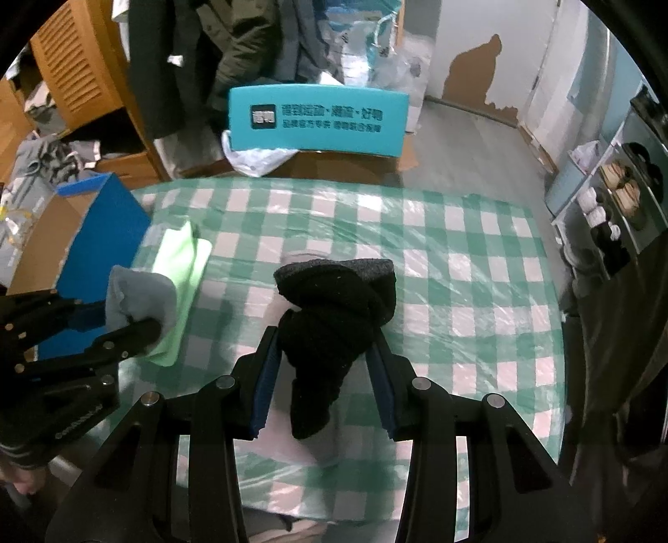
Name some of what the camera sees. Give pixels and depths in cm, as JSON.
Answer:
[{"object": "bundled black sock", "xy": [334, 309], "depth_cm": 10.3}, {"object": "grey-blue sock", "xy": [140, 297], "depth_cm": 13.2}]

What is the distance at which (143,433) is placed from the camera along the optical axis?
4.7cm

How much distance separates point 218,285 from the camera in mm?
291

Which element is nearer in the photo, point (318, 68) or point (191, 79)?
point (318, 68)

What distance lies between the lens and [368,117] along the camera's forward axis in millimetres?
412

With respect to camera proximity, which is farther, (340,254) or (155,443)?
(340,254)

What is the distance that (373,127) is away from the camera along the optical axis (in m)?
0.425

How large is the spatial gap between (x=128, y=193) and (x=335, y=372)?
1.157ft

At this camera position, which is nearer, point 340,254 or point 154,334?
point 154,334

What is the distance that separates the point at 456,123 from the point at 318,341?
1.498 m

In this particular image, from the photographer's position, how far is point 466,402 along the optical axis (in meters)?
0.068

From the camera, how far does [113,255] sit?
0.840 ft

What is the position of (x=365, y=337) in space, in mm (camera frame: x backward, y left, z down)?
(-103, -18, 28)

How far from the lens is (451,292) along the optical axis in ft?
0.926

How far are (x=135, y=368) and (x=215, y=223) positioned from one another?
0.217m

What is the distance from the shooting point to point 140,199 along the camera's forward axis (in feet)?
1.147

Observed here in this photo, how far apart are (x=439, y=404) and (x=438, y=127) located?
138.0cm

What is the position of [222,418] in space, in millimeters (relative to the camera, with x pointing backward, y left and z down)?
(-61, 29, 42)
